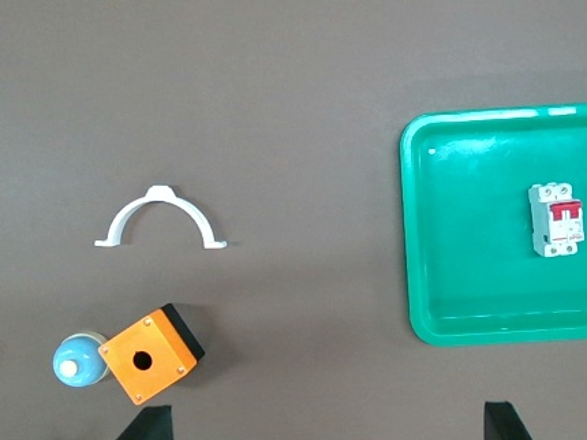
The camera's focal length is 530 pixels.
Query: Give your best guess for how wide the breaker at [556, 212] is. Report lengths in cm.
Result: roughly 5.6 cm
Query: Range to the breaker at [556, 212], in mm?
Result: Looks like 545 mm.
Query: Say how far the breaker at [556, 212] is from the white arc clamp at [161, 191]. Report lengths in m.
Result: Estimated: 0.438 m.
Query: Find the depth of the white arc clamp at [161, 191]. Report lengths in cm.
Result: Maybe 61.0 cm.
